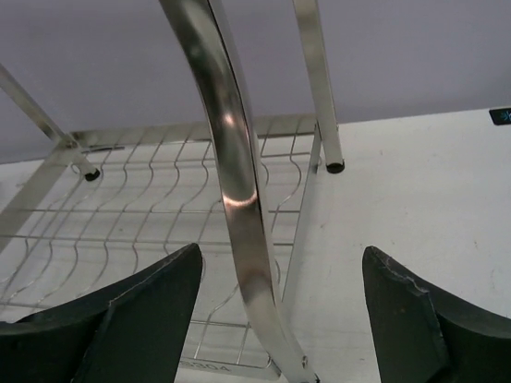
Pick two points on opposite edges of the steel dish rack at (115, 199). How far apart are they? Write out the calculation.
Actual size ≈ 36.5 cm
Edge pixels: (17, 194), (311, 194)
Size in pixels = 311 − 17 = 294 px
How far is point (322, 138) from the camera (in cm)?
41.9
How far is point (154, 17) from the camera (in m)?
0.432
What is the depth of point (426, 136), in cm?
46.3
